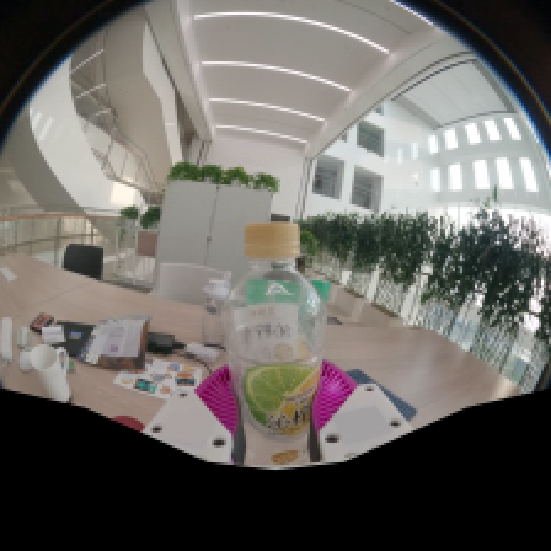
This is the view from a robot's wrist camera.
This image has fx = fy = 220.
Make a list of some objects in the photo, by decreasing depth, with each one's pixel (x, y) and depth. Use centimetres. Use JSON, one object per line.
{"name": "green potted plant", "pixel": [261, 180], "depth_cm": 303.0}
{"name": "green potted plant", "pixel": [234, 175], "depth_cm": 291.5}
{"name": "green potted plant", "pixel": [148, 220], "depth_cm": 287.1}
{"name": "green potted plant", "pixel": [212, 173], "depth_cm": 286.3}
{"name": "white cabinet", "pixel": [200, 222], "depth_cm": 283.4}
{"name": "green potted plant", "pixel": [180, 170], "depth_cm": 270.7}
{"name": "green potted plant", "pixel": [129, 212], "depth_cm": 269.3}
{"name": "white chair", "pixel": [178, 281], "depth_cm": 103.5}
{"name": "dark blue notebook", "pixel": [360, 377], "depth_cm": 56.3}
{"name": "black power adapter", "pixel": [161, 343], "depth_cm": 52.2}
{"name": "sticker sheet", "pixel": [161, 377], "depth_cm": 42.1}

